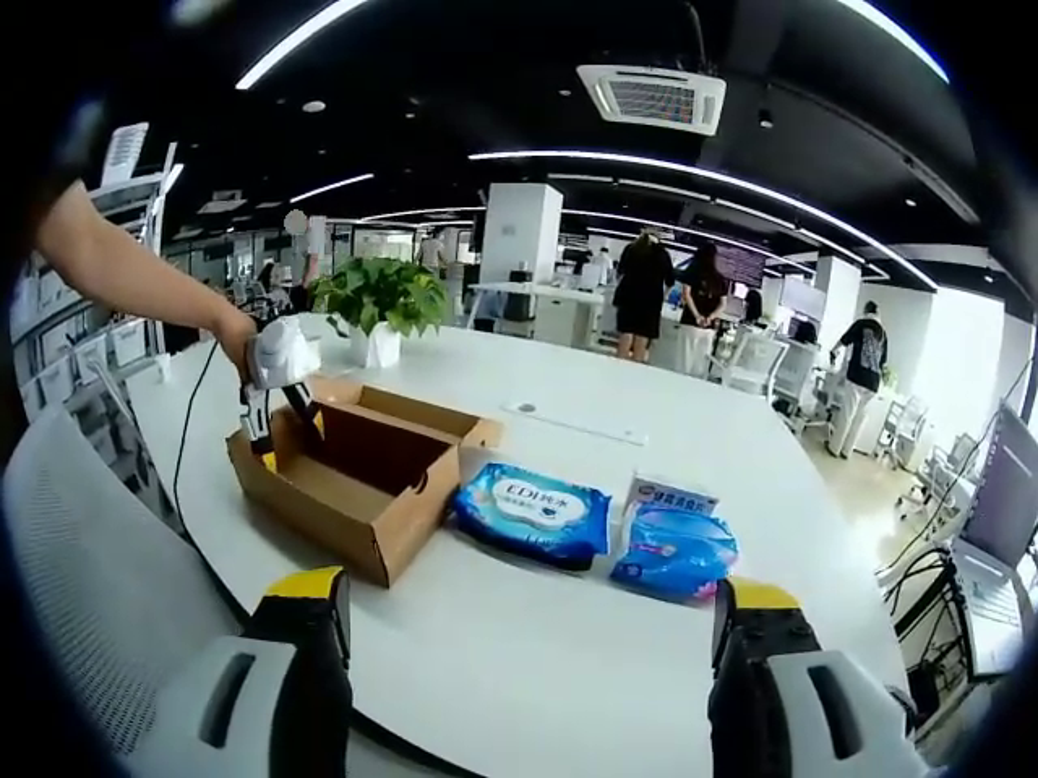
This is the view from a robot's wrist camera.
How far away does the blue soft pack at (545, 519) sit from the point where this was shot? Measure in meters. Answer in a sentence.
Seen from the camera, the blue soft pack at (545, 519) lies at a depth of 0.365 m.
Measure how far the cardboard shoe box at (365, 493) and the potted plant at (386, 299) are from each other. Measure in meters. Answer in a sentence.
Taking depth into account, the cardboard shoe box at (365, 493) and the potted plant at (386, 299) are 0.541 m apart.
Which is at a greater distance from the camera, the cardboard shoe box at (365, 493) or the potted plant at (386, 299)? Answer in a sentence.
Comparing the cardboard shoe box at (365, 493) with the potted plant at (386, 299), the object at greater depth is the potted plant.
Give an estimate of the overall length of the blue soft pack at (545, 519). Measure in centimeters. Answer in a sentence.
The physical length of the blue soft pack at (545, 519) comes to roughly 17.4 cm.
